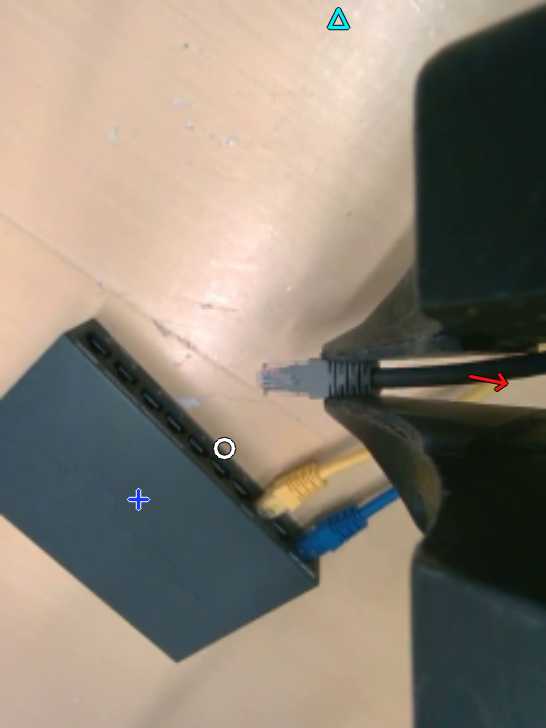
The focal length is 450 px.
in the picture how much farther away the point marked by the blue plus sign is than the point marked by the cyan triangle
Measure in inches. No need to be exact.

2 in

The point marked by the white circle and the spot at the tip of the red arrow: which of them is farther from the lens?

The point marked by the white circle

